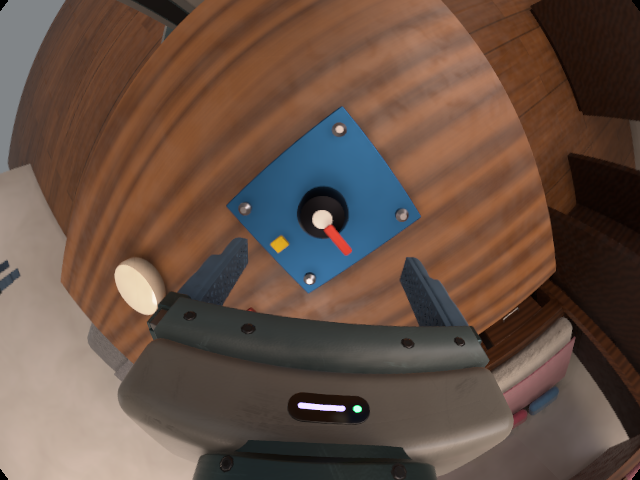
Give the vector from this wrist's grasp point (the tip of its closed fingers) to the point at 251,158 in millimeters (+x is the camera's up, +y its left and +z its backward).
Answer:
(109, 84, -94)

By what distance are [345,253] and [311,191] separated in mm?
73

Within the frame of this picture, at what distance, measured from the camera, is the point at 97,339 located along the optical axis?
88.7 cm

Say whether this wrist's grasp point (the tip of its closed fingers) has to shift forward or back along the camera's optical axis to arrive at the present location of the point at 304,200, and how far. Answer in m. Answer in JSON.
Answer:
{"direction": "forward", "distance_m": 0.078}

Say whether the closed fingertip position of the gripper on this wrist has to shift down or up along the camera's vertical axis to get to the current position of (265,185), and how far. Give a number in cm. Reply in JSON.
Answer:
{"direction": "up", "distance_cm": 7.7}

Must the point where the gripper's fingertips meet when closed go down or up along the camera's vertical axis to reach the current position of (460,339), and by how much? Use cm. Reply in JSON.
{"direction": "down", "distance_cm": 2.1}

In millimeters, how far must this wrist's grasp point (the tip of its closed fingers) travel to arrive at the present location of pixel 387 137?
167

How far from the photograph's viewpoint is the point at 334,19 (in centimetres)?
18.7

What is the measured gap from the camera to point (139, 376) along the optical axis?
0.041 m

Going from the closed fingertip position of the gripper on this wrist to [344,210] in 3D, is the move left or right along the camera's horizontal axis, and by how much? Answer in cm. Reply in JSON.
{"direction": "right", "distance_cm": 2.1}

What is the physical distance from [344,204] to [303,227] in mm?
49

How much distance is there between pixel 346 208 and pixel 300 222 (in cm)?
5.0

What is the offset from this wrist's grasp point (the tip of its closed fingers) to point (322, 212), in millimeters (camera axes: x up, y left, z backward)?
(42, 2, -71)

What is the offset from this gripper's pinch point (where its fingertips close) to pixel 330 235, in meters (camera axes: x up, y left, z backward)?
(0.019, -0.006, -0.072)

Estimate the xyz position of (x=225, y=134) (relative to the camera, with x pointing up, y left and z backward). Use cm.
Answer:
(12.5, 11.2, -24.6)

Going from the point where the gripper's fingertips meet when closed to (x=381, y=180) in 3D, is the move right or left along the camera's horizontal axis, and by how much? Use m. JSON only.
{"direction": "right", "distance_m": 0.065}

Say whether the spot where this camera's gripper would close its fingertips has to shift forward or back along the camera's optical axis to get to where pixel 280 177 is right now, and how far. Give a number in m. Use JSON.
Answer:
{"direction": "forward", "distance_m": 0.094}

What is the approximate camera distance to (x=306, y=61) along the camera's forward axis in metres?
0.211

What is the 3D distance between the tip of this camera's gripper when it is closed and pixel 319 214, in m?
0.082

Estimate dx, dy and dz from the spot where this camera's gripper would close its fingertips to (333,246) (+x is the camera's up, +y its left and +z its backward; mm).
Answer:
(6, -12, -125)
